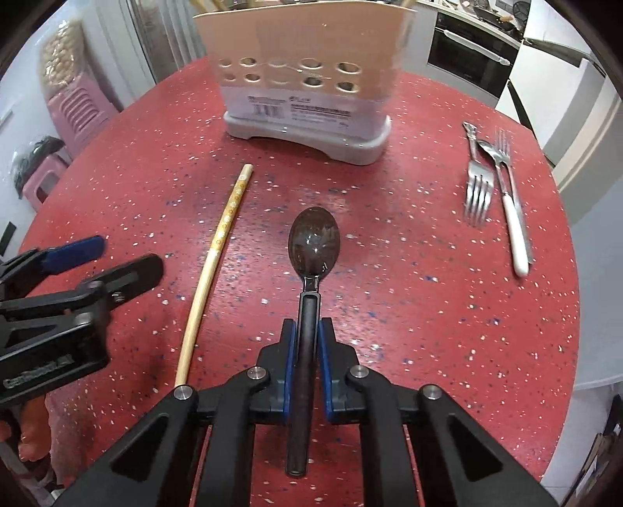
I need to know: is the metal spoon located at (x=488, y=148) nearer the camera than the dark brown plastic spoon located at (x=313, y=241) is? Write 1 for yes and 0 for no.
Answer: 0
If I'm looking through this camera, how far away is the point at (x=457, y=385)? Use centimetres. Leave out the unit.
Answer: 11.5
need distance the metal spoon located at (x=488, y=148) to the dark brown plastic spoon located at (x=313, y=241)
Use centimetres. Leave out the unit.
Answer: 25.1
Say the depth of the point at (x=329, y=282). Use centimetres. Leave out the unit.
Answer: 14.6
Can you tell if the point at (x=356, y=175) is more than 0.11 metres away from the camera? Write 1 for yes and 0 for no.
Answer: 1
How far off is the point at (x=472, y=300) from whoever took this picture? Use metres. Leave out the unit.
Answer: 0.136
